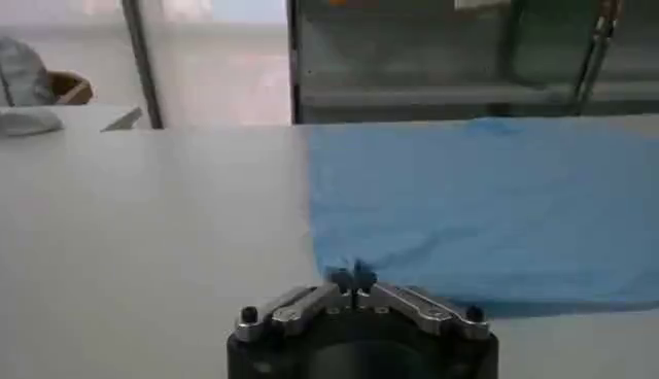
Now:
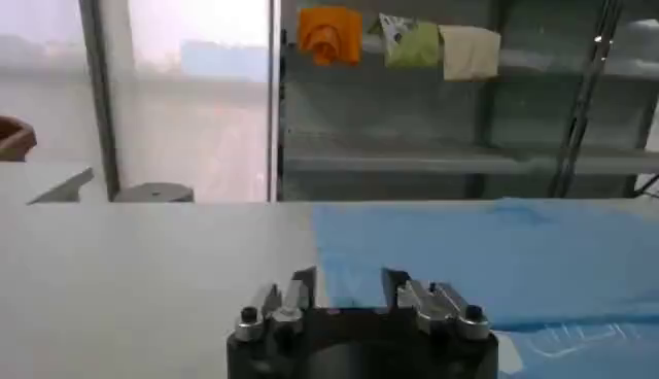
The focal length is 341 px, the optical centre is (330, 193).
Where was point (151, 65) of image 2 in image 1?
[181, 12]
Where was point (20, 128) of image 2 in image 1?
[78, 81]
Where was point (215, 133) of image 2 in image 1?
[243, 77]
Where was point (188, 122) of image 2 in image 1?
[218, 68]
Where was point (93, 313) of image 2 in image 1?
[152, 188]
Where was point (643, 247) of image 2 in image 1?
[589, 150]
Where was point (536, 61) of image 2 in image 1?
out of view
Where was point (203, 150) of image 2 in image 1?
[233, 95]
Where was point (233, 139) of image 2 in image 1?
[259, 83]
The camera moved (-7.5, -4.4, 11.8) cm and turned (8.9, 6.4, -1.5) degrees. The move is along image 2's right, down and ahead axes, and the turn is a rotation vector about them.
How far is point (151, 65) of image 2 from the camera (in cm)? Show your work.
In image 1: (181, 12)
Lens distortion: small
Without the rotation = (181, 12) rotated by (-8.9, -6.4, 1.5) degrees = (150, 63)
Parallax in y = 63 − 65 = -2 px, too small to triangulate
Depth ≈ 141.8 cm
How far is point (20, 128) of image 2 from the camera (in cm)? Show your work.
In image 1: (78, 81)
Lens distortion: small
Without the rotation = (78, 81) rotated by (-8.9, -6.4, 1.5) degrees = (29, 122)
Parallax in x = 29 − 20 = 9 px, too small to triangulate
Depth ≈ 114.2 cm
